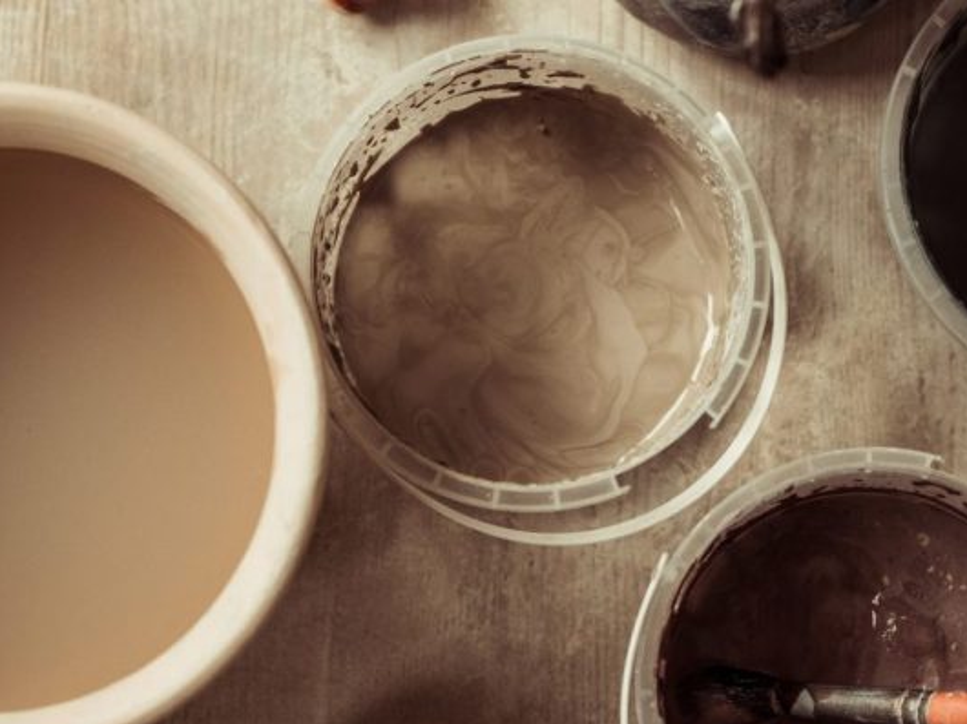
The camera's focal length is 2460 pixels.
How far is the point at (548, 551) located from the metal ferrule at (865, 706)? Straight line: 0.094 meters.
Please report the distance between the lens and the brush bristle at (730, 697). That's 0.635 meters.
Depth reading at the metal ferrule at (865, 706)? It's about 0.623 meters away.
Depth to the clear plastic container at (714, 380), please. It's 0.645 meters away.
